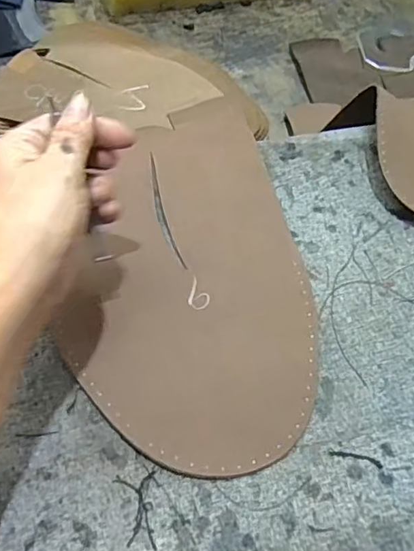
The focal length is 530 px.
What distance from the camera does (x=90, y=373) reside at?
0.31 metres

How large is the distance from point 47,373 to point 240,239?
5.83 inches

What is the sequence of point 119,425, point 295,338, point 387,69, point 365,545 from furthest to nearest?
point 387,69
point 295,338
point 119,425
point 365,545

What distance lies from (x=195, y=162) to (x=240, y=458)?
0.691ft

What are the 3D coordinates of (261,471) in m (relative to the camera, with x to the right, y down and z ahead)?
(0.029, 0.103, 0.285)

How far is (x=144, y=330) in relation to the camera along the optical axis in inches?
12.88

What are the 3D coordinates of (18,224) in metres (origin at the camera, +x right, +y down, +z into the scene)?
(-0.078, -0.021, 0.221)

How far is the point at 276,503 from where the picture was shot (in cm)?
27.6

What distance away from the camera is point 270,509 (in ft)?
0.90

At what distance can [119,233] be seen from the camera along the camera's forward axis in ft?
1.19

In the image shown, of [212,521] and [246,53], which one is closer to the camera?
[212,521]

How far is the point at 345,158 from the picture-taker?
1.330 feet

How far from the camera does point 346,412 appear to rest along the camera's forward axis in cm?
30.2

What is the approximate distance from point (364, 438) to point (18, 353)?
0.19 metres

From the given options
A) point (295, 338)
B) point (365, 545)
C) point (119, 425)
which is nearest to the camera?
point (365, 545)

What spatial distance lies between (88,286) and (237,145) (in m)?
0.16

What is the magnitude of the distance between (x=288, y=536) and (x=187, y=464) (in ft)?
0.20

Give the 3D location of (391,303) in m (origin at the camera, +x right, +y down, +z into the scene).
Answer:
(0.119, 0.018, 0.340)

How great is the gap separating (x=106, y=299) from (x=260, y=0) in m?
0.57

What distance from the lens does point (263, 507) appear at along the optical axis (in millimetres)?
275

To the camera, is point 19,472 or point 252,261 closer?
point 19,472

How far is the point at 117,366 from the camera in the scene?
0.31 m
